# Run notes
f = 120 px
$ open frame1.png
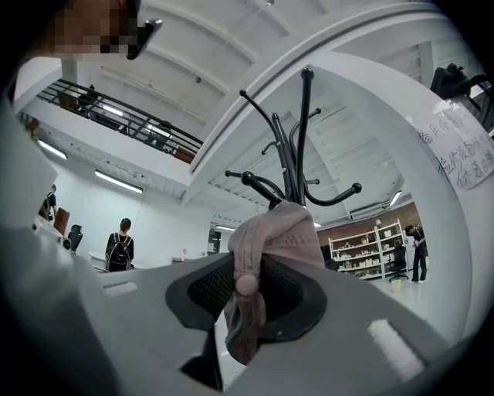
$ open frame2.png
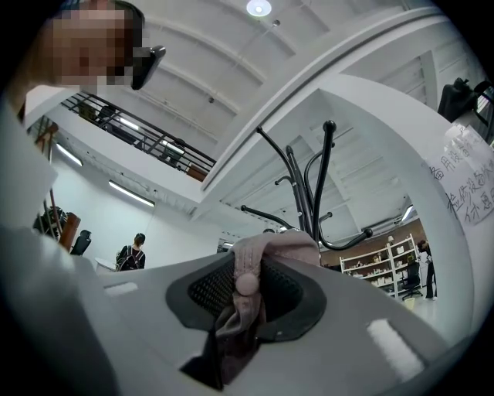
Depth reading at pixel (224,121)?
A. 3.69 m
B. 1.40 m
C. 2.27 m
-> A
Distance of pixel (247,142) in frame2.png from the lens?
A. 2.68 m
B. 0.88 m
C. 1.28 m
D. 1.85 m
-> C
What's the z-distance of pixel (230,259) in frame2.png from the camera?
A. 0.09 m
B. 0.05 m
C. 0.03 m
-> A
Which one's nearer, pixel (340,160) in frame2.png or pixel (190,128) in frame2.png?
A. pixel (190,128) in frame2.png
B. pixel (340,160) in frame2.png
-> B
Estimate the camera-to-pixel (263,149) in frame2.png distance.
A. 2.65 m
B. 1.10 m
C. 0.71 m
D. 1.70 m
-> B
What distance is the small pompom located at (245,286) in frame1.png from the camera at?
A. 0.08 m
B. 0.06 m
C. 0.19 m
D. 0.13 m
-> A
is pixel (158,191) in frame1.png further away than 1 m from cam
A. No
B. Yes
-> B
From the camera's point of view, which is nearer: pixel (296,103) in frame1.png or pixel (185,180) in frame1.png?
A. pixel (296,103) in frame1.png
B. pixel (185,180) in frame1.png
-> A
